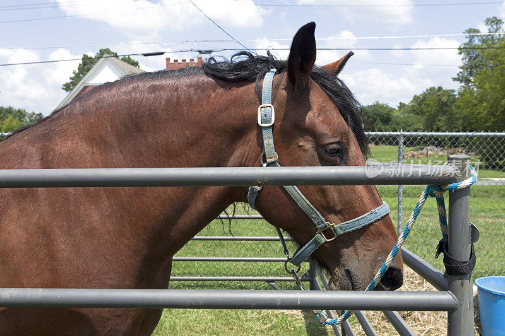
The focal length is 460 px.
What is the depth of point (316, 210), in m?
1.527
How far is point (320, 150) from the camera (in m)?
1.549
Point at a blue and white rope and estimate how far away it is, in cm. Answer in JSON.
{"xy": [406, 230], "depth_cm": 126.2}
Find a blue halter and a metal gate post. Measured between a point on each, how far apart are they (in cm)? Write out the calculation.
Blue halter: at (295, 191), depth ≈ 152.5 cm
Metal gate post: at (461, 253), depth ≈ 113.8 cm
Gap in the image plane ≈ 40.0 cm
Depth gap = 152.5 - 113.8 = 38.7 cm
Straight-line distance = √(gap in the image plane² + depth gap²) = √(40.0² + 38.7²) = 55.7 cm
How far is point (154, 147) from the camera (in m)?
1.651
